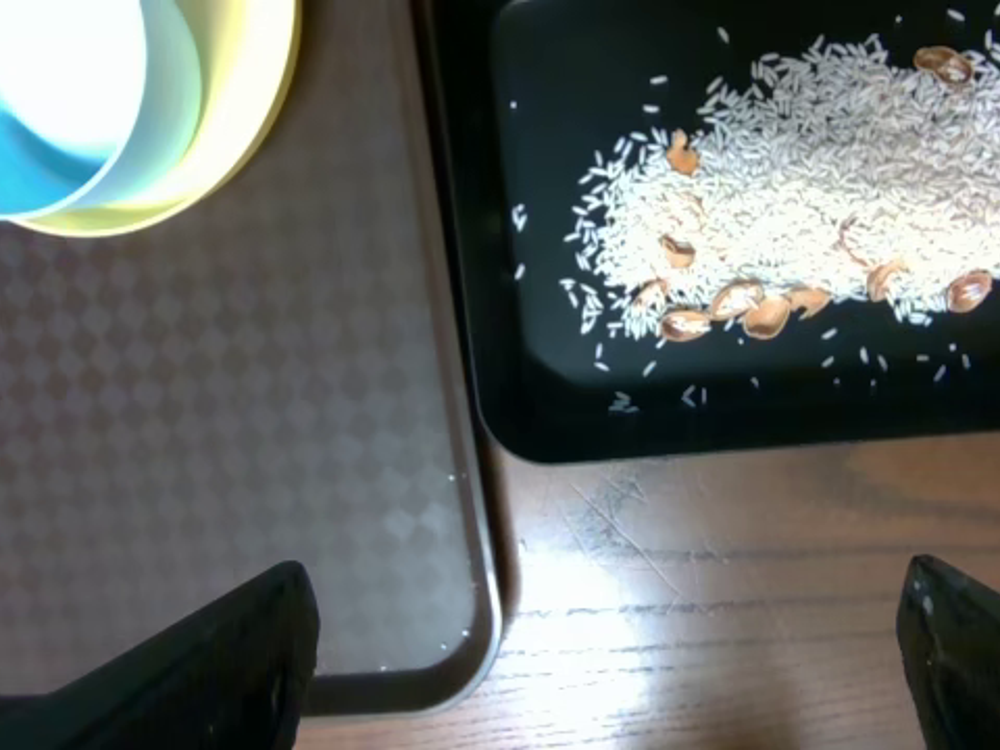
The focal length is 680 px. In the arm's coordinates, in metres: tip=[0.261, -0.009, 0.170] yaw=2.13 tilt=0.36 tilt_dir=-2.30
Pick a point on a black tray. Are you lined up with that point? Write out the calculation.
Black tray: pixel (561, 55)
Spot straight below the gripper: (643, 423)
Offset right in the image ≈ -0.033 m
Offset up in the image ≈ 0.145 m
Image right, in the arm's axes = (cos(yaw), sin(yaw)) = (cos(2.13), sin(2.13)) = (-0.531, 0.848)
Image up, in the arm's axes = (-sin(yaw), cos(yaw)) = (-0.848, -0.531)
Move = offset right × image right + offset up × image up = -0.033 × (-0.531, 0.848) + 0.145 × (-0.848, -0.531) = (-0.105, -0.105) m
Goal = tip + move = (0.261, -0.009) + (-0.105, -0.105) = (0.156, -0.114) m
Length of the move = √((-0.105)² + (-0.105)²) = 0.148 m
Lined up (within 0.02 m)? 0.148 ≥ 0.02, so no
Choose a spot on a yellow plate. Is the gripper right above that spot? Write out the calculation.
Yellow plate: pixel (246, 30)
Spot straight below the gripper: (643, 423)
Offset right in the image ≈ -0.159 m
Offset up in the image ≈ 0.157 m
Image right, in the arm's axes = (cos(yaw), sin(yaw)) = (cos(2.13), sin(2.13)) = (-0.531, 0.848)
Image up, in the arm's axes = (-sin(yaw), cos(yaw)) = (-0.848, -0.531)
Move = offset right × image right + offset up × image up = -0.159 × (-0.531, 0.848) + 0.157 × (-0.848, -0.531) = (-0.049, -0.218) m
Goal = tip + move = (0.261, -0.009) + (-0.049, -0.218) = (0.212, -0.227) m
Length of the move = √((-0.049)² + (-0.218)²) = 0.223 m
Lined up (within 0.02 m)? 0.223 ≥ 0.02, so no
